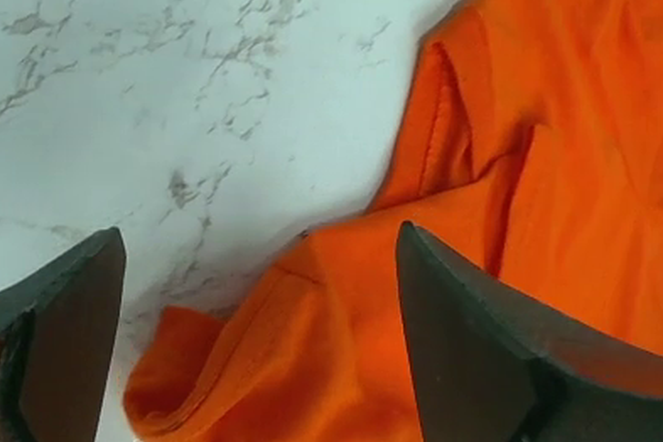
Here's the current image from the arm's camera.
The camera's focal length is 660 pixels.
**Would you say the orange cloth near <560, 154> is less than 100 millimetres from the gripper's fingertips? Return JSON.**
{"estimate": false}

